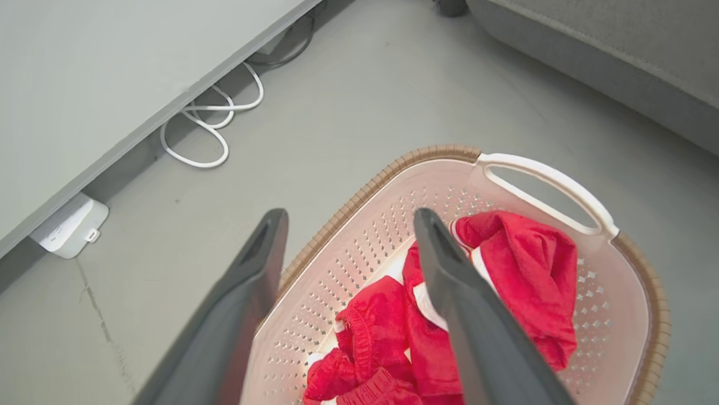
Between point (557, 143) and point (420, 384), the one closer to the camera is point (420, 384).
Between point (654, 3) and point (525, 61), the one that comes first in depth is point (654, 3).
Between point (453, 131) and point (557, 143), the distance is 13.8 centimeters.
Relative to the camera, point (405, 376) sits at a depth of 30.0 centimeters.
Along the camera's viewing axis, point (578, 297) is 27.2 centimeters out.
